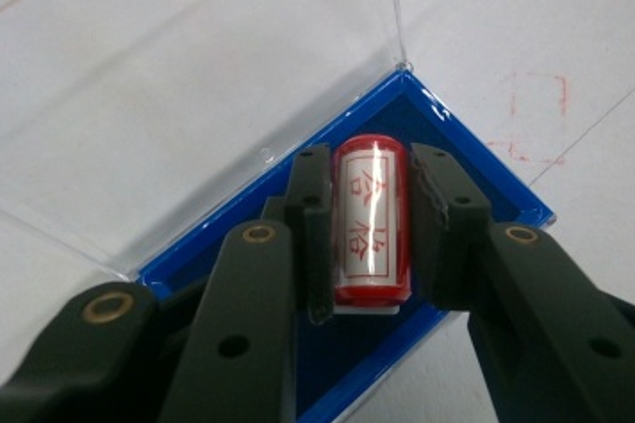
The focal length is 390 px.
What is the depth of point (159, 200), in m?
0.161
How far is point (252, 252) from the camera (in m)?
0.074
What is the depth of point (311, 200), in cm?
8.9
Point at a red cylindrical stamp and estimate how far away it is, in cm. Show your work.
Location: (371, 245)
Edges: (371, 134), (371, 306)
Size in pixels = 306 - 134 = 172 px
Physical size ~ 4.7 cm
Depth = focal length * physical size / size in pixels = 390 * 4.7 / 172 = 10.7 cm
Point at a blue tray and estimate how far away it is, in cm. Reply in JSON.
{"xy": [352, 348], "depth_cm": 13.3}
